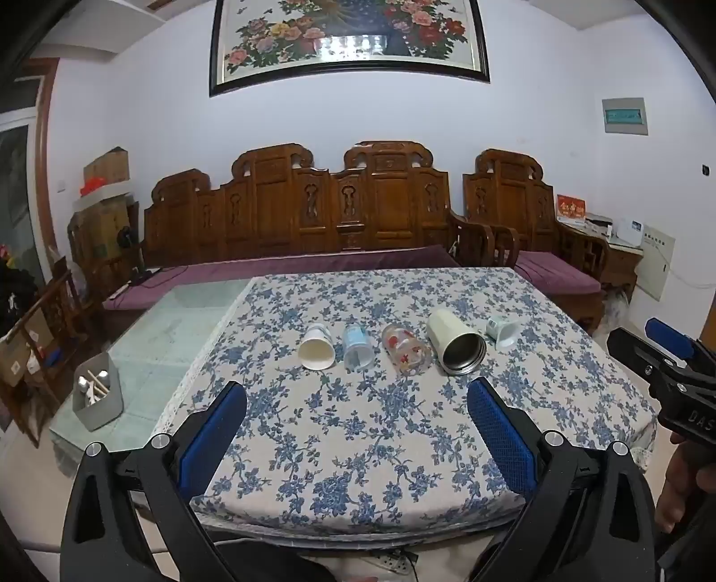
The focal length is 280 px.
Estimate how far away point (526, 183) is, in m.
1.43
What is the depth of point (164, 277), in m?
1.37
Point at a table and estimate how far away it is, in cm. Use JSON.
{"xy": [179, 340], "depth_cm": 62.0}
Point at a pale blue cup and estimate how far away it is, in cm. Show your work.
Location: (358, 347)
Edge pixels: (343, 348), (372, 346)
Size in the image = √((372 - 343)² + (348 - 346)²) = 29 px
Physical size ≈ 5.4 cm
Distance = focal length · physical size / size in the image = 280 · 5.4 / 29 = 52.1 cm
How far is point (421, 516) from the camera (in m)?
0.26
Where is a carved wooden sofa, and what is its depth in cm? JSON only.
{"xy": [313, 210], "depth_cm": 152.8}
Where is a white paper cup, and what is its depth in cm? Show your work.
Location: (316, 347)
Edge pixels: (298, 352), (333, 342)
Size in the image = √((333 - 298)² + (352 - 342)²) = 36 px
Physical size ≈ 6.9 cm
Distance = focal length · physical size / size in the image = 280 · 6.9 / 36 = 53.7 cm
